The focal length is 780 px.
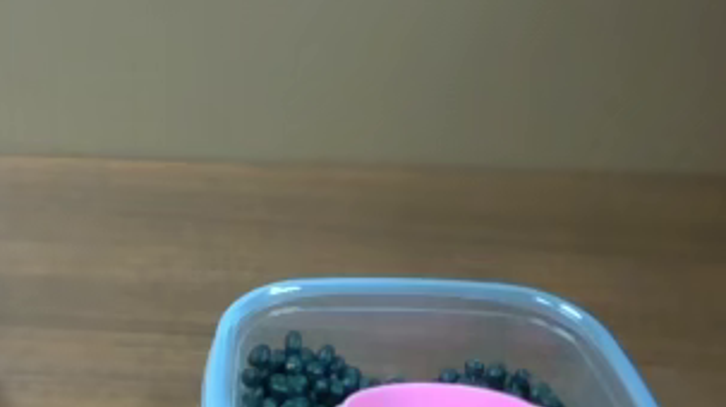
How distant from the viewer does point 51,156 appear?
60.5 centimetres

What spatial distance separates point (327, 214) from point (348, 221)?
1.7 cm

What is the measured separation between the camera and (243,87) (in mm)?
602

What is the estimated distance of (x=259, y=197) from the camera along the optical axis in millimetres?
572

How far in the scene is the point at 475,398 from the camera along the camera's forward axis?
329 mm

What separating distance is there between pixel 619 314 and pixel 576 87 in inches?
8.62

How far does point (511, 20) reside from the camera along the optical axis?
60.2 cm

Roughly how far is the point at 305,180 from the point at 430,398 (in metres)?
0.299

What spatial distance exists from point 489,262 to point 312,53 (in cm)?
20.9

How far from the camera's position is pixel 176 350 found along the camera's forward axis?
0.404 metres

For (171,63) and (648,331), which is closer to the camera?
(648,331)

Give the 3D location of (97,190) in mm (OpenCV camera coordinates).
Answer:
(-199, -10, 560)

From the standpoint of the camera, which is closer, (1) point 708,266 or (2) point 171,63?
(1) point 708,266

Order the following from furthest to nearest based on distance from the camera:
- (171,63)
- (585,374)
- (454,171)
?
(454,171) → (171,63) → (585,374)

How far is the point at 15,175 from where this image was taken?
0.568 m

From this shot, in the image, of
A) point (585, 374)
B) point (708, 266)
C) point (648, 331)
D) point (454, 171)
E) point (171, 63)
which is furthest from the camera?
point (454, 171)

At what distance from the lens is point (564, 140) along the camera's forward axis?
25.71 inches

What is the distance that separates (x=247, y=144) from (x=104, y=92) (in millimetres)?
122

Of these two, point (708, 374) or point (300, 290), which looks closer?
point (300, 290)

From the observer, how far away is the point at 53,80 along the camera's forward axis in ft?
1.911

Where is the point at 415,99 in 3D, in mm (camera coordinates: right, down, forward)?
(39, -83, 623)

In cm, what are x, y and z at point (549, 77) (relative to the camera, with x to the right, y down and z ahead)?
(14.3, -9.8, 62.7)

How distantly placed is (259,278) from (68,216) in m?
0.152
